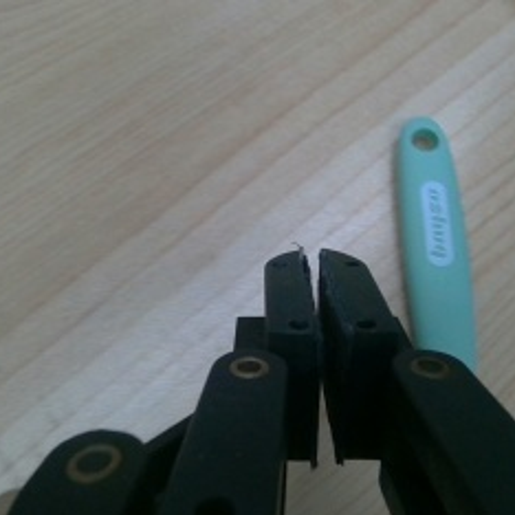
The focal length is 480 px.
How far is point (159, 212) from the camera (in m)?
0.136
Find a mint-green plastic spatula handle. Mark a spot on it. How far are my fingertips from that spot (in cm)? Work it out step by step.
Where the fingertips would meet: at (305, 291), depth ~ 11.2 cm
Mint-green plastic spatula handle: at (439, 276), depth ~ 12.4 cm
Ahead = object depth - fingertip depth = 12.4 - 11.2 = 1.2 cm
Right of the fingertips ~ 3.6 cm
Down from the fingertips ~ -0.3 cm
Distance = sqrt(ahead**2 + right**2 + down**2) = sqrt(1.2**2 + 3.6**2 + (-0.3)**2) = 3.8 cm
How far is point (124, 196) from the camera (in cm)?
13.8
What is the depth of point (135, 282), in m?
0.131
